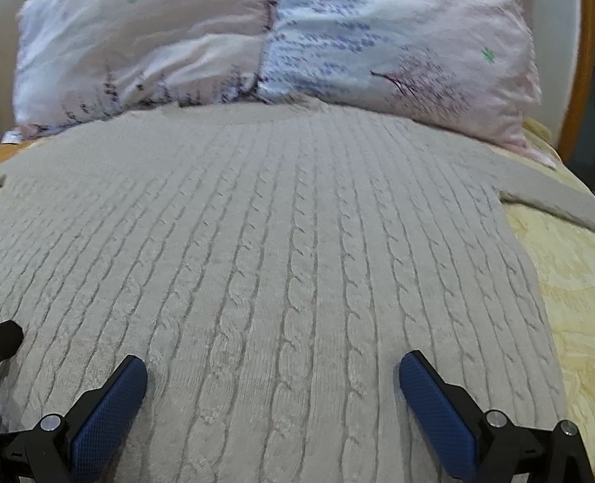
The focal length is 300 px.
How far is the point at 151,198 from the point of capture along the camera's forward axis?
0.20 metres

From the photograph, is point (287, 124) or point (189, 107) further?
point (189, 107)

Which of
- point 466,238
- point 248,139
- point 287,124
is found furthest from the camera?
point 287,124

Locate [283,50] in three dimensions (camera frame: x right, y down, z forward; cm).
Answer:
(-1.4, -26.5, 36.1)

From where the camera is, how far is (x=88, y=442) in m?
0.05

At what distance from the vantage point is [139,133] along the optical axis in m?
0.32

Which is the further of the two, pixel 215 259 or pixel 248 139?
pixel 248 139

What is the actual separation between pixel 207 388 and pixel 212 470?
3.2cm

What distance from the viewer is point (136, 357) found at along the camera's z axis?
0.317 ft

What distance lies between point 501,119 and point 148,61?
529 millimetres

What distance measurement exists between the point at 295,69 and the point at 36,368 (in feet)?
1.35

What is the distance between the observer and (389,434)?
0.09m

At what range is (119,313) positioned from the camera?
0.12m

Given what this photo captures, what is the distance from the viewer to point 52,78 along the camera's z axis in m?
0.33

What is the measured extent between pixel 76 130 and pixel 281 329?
0.44m

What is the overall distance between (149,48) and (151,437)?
490 mm

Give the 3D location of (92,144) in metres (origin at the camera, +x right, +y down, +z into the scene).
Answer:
(-0.246, -0.126, 0.299)

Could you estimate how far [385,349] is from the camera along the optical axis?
0.12 metres

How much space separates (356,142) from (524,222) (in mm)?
179

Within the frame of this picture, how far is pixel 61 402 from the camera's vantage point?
8.4cm

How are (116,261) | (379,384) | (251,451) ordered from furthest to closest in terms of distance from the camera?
1. (116,261)
2. (379,384)
3. (251,451)

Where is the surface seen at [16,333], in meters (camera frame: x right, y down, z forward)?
(-0.142, 0.043, 0.099)

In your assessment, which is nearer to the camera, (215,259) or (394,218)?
(215,259)
